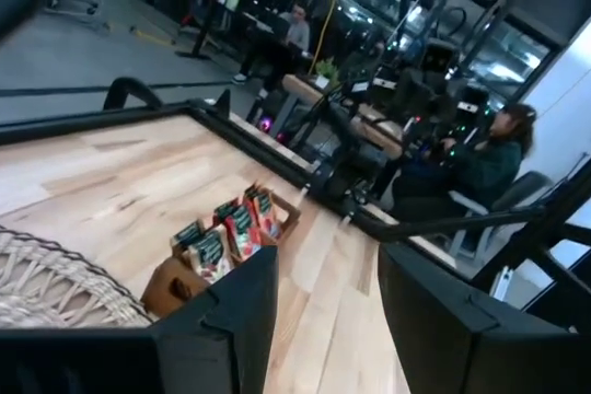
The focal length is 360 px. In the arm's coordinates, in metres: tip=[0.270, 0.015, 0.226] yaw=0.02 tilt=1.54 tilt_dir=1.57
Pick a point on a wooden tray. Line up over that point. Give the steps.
Wooden tray: at (176, 285)
Going straight down, the gripper lands: below the picture
Error right in the picture ≈ -0.033 m
Error up in the picture ≈ 0.173 m
Picture right, in the arm's axes = (cos(yaw), sin(yaw)) = (cos(0.02), sin(0.02)) = (1.000, 0.020)
Picture up, in the arm's axes = (-sin(yaw), cos(yaw)) = (-0.020, 1.000)
Move = error right × picture right + error up × picture up = -0.033 × (1.000, 0.020) + 0.173 × (-0.020, 1.000) = (-0.036, 0.172) m
Goal = tip + move = (0.270, 0.015) + (-0.036, 0.172) = (0.234, 0.187) m
Length of the move = √((-0.036)² + 0.172²) = 0.176 m
Lined up before moving (within 0.02 m)? 0.176 ≥ 0.02, so no
